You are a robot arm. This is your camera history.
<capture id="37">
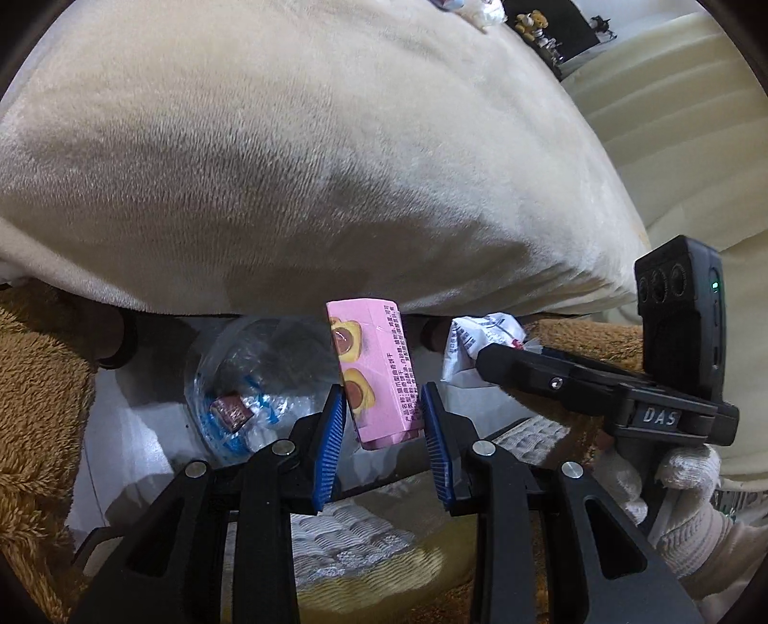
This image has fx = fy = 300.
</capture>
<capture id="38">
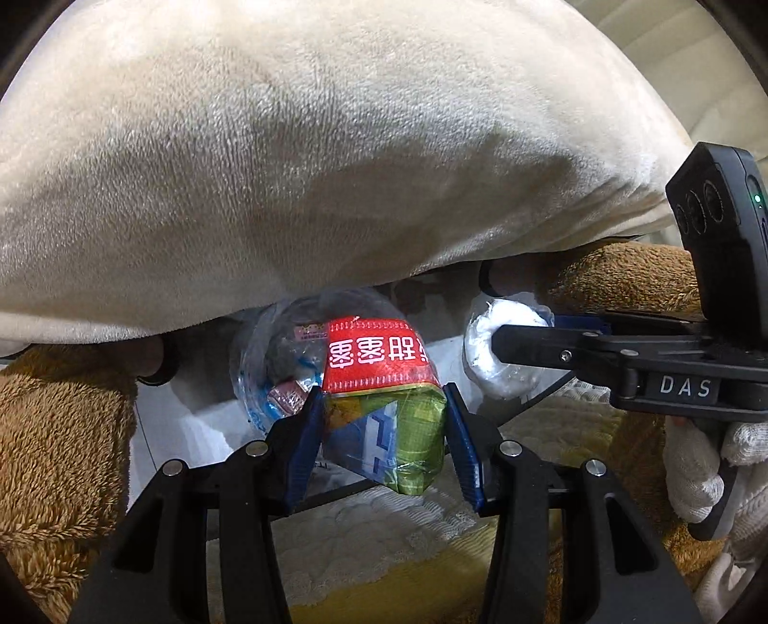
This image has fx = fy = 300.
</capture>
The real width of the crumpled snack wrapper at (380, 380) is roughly 4 centimeters.
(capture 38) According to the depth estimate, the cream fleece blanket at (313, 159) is 8 centimeters from the camera.
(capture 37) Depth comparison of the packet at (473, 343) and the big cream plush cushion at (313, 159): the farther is the packet.
